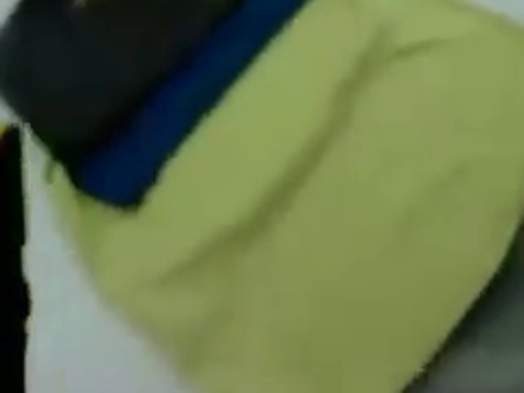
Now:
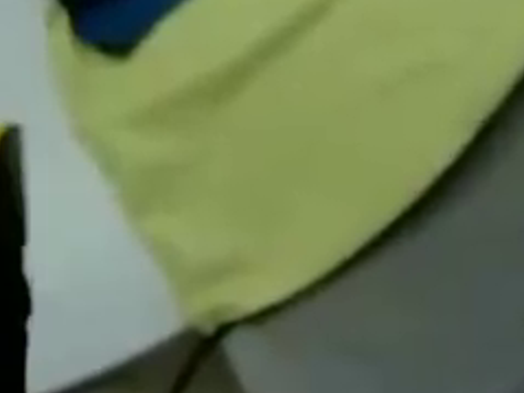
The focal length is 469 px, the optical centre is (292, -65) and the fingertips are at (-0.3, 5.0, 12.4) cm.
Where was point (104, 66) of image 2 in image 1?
[115, 222]
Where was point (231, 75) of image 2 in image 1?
[252, 219]
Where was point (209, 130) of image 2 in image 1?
[241, 279]
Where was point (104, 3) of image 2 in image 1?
[101, 149]
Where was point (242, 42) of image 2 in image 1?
[257, 181]
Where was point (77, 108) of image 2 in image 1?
[98, 272]
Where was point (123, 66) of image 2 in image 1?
[136, 220]
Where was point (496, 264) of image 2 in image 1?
out of view
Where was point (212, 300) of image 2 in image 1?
out of view
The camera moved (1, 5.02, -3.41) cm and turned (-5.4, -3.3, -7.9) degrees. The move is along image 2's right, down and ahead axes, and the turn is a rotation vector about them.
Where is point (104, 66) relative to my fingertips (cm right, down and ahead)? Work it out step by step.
In image 1: (115, 222)
Lens distortion: too large to triangulate
Estimated depth ≈ 28.9 cm
Right of the camera ≈ -12.7 cm
Down from the camera ≈ 8.9 cm
From the fingertips = (right, down, depth) - fingertips = (-12.7, 8.9, 28.9) - (-0.3, 5.0, 12.4) = (-12.4, 3.9, 16.5) cm
Between the fingers? no
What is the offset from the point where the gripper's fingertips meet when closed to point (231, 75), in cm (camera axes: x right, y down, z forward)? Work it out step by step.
In image 1: (252, 219)
Lens distortion: too large to triangulate
Estimated depth ≈ 29.4 cm
Right of the camera ≈ -4.0 cm
Down from the camera ≈ 9.1 cm
From the fingertips = (right, down, depth) - fingertips = (-4.0, 9.1, 29.4) - (-0.3, 5.0, 12.4) = (-3.7, 4.1, 17.0) cm
Between the fingers? no
